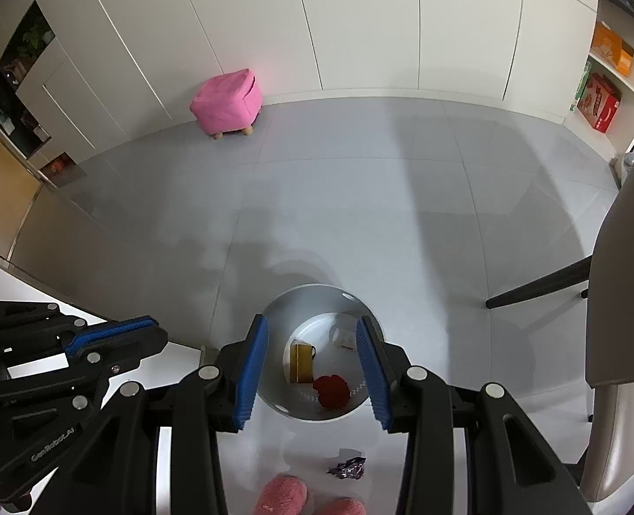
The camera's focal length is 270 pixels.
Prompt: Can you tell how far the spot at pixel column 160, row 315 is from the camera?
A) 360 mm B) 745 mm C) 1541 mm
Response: B

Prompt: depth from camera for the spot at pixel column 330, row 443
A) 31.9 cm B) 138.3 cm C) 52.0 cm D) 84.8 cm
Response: C

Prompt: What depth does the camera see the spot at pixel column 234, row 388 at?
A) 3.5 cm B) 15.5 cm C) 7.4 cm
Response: C

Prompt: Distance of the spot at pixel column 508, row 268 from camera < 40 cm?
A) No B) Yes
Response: A

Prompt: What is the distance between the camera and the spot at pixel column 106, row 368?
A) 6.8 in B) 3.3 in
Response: B

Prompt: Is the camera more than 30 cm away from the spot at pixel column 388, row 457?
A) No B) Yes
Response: B

